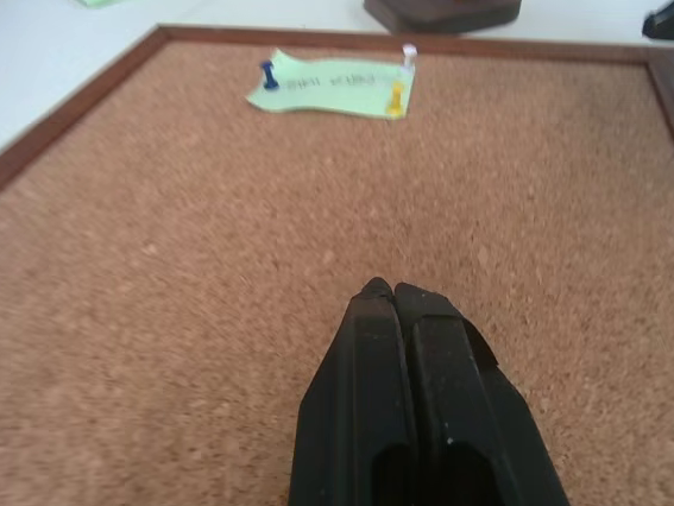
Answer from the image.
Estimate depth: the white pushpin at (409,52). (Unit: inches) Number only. 9.0
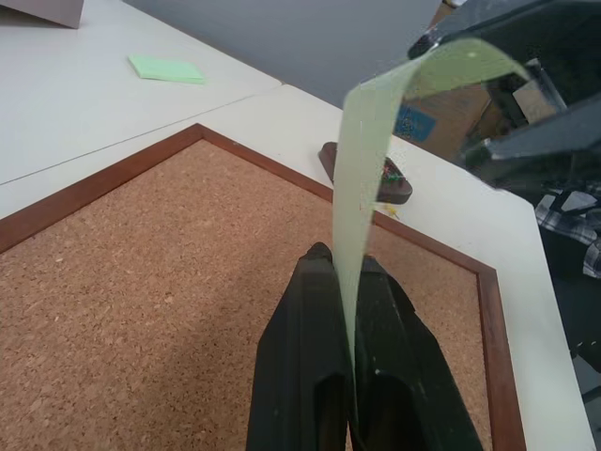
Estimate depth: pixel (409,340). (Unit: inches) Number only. 2.5
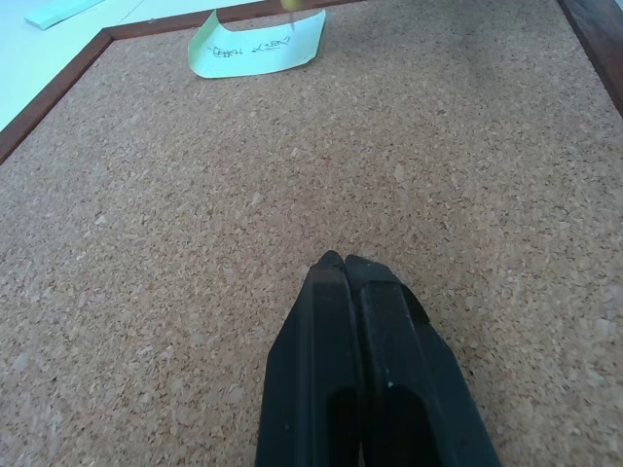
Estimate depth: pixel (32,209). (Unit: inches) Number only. 6.1
